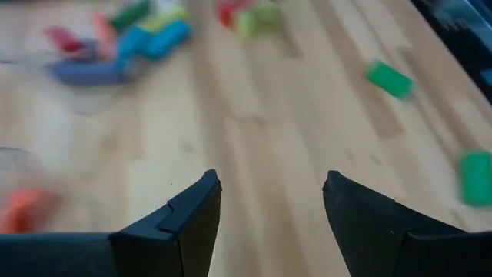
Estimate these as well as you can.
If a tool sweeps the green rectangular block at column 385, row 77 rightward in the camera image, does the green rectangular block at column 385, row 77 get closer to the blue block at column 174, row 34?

no

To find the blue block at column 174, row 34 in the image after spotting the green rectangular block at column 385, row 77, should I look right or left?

left

